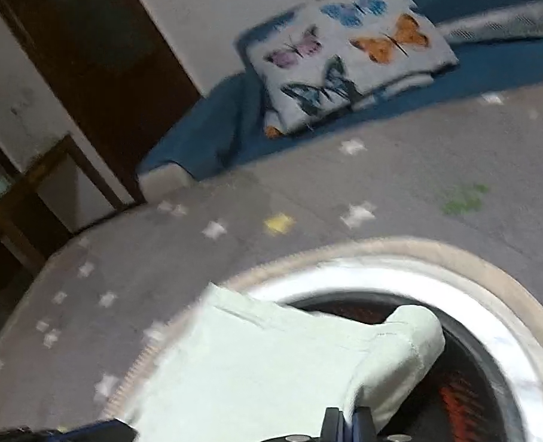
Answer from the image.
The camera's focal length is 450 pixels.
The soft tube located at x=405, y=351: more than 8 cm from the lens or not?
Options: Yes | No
Yes
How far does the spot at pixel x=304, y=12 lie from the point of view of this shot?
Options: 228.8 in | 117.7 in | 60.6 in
60.6 in
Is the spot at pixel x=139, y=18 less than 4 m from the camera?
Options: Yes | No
Yes
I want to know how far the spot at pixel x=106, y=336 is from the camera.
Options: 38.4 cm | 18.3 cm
38.4 cm
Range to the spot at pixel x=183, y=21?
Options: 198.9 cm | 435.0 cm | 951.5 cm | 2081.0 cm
198.9 cm
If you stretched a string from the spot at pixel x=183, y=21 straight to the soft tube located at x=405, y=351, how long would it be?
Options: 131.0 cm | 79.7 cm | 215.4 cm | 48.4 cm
215.4 cm
